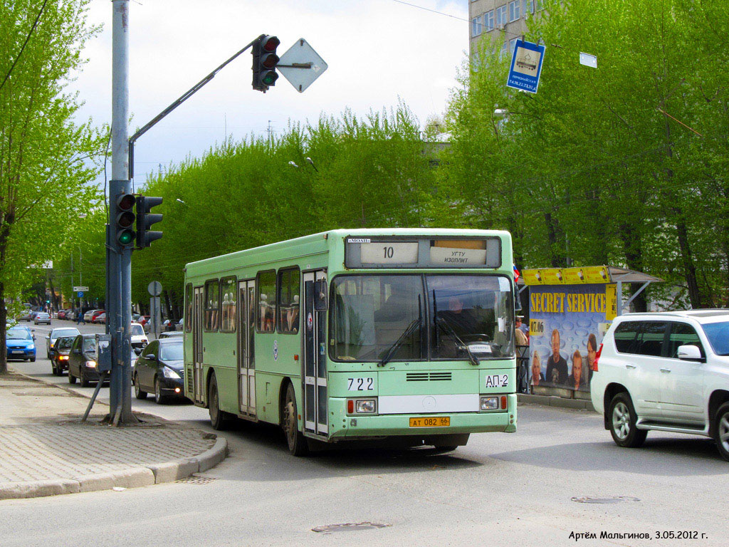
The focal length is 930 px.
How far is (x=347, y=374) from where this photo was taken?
34.7 feet

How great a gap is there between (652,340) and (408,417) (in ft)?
12.6

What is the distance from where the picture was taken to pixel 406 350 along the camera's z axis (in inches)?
425

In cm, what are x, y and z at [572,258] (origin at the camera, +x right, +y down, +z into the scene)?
(829, -58, 3697)

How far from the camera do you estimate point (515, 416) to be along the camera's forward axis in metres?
11.2

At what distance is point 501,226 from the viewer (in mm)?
41719

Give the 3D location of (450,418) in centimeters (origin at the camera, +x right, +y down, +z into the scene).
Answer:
(101, 170, 1084)

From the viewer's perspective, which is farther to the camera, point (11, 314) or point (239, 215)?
point (239, 215)

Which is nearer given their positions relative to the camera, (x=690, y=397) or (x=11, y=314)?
(x=690, y=397)

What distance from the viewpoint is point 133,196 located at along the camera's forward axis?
570 inches

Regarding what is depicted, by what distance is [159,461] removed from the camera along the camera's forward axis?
34.9ft

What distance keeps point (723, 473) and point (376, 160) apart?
37161mm

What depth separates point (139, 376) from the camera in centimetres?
2388

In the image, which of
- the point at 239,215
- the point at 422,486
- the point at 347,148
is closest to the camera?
the point at 422,486

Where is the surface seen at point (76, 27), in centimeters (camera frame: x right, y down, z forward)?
(-895, -765, 2878)

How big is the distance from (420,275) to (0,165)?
20.7 m

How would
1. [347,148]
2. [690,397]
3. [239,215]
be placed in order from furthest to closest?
[239,215] > [347,148] > [690,397]

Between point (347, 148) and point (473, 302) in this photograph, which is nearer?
point (473, 302)

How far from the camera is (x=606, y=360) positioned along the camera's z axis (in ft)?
43.2

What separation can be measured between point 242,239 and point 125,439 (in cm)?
4388

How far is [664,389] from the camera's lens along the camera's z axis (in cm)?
1184

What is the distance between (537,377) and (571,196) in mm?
16170

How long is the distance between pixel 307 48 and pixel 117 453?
6386 mm
